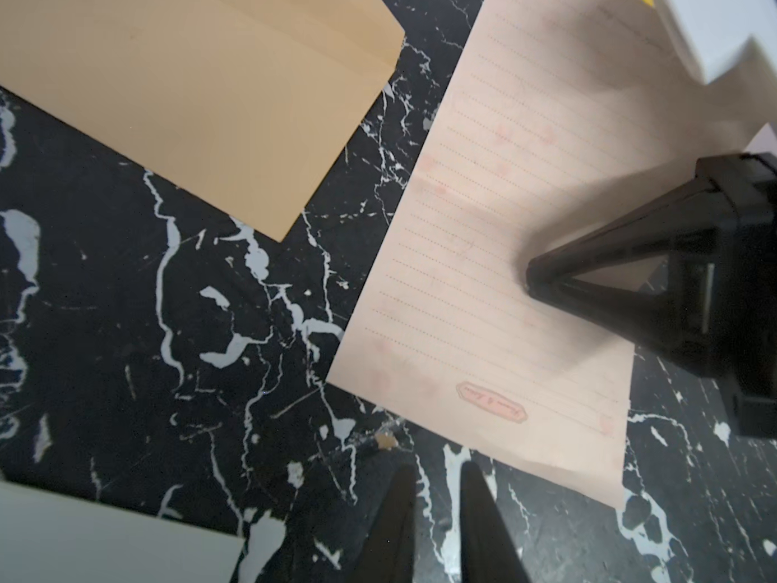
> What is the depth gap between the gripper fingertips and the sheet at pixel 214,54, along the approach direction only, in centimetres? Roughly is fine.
13 cm
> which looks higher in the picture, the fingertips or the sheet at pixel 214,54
the sheet at pixel 214,54
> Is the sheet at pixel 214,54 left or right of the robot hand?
left
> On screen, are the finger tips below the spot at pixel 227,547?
no
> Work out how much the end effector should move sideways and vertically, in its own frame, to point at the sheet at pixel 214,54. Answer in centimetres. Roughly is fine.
left: 10 cm, up: 9 cm
